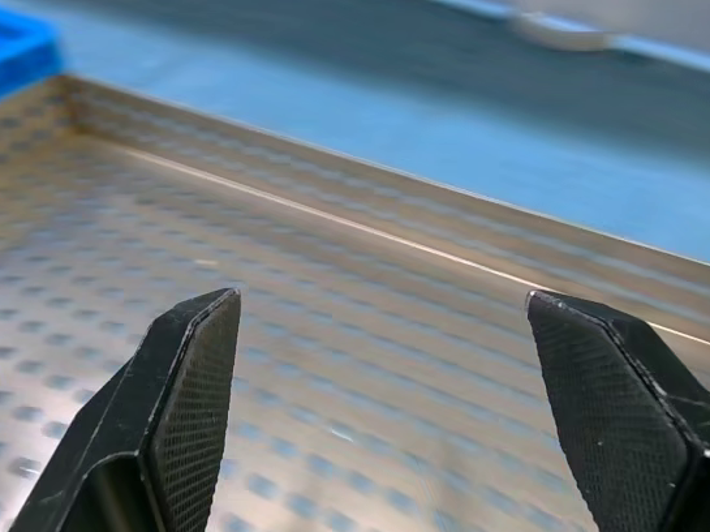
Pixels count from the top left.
3D dist pixel (14, 434) to pixel (528, 230) ... 21.9 cm
camera-to-pixel (154, 484) distance ... 5.9 cm
pixel (205, 217) depth estimate ... 25.6 cm
